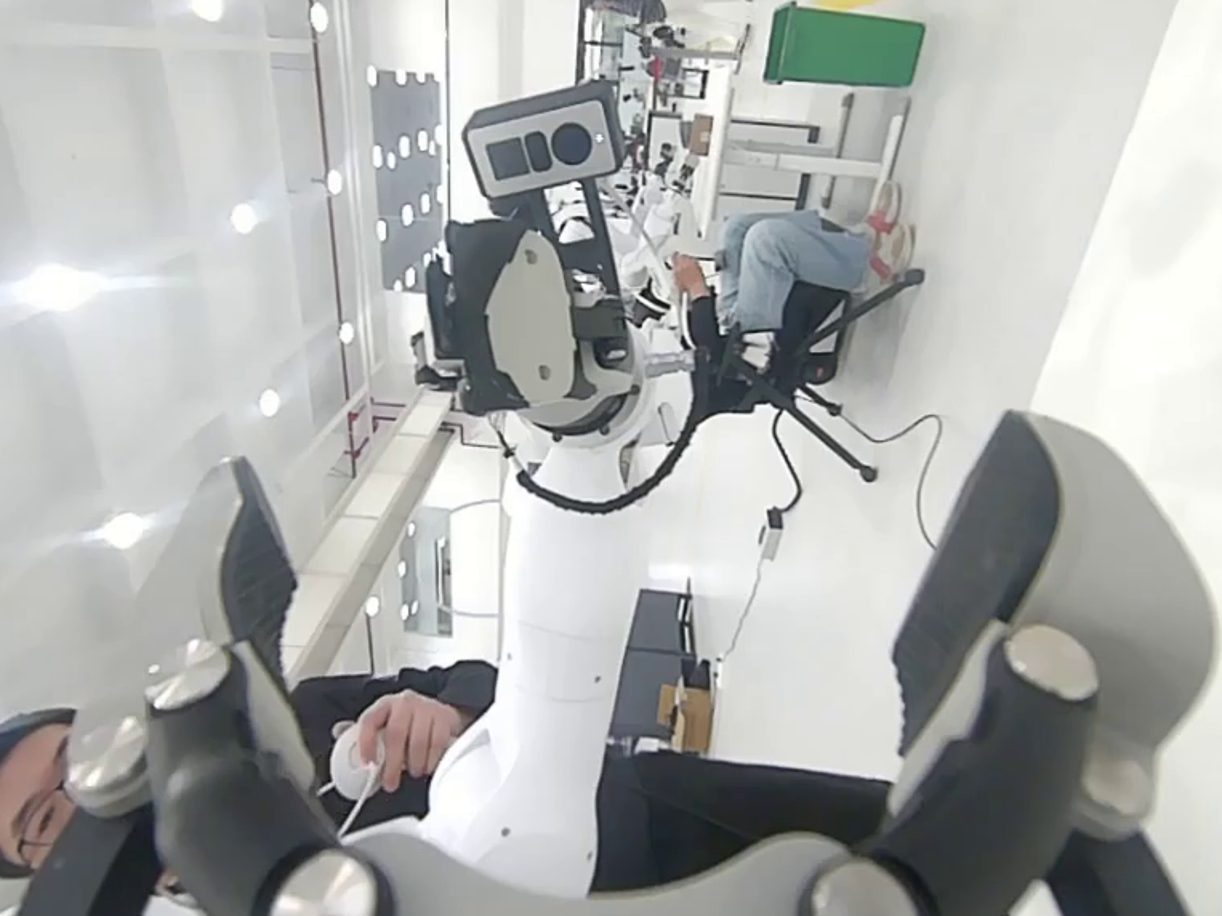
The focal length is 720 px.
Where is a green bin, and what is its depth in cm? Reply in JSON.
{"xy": [814, 45], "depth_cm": 229.0}
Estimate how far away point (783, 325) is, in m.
2.319
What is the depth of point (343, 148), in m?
6.942
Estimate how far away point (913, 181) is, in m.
2.296
